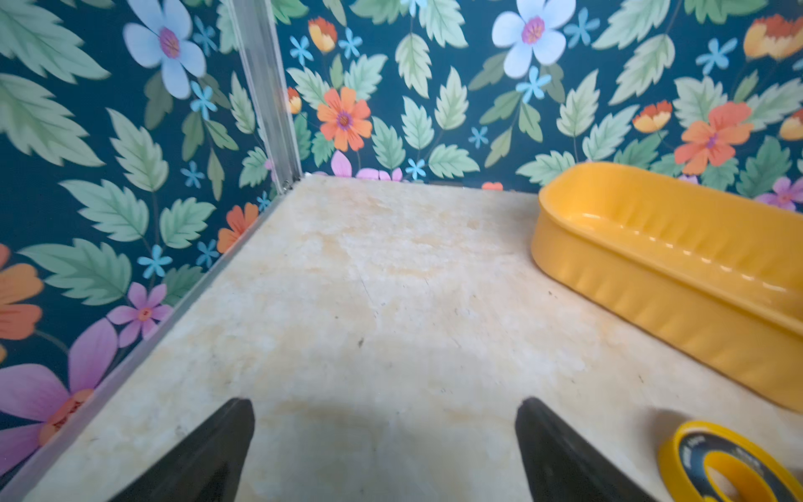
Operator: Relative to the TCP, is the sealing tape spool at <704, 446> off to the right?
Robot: Yes.
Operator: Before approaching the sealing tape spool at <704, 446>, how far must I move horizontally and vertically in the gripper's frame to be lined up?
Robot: 182 millimeters to the right, 80 millimeters down.
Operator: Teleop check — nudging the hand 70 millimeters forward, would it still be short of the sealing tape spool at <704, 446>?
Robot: No.
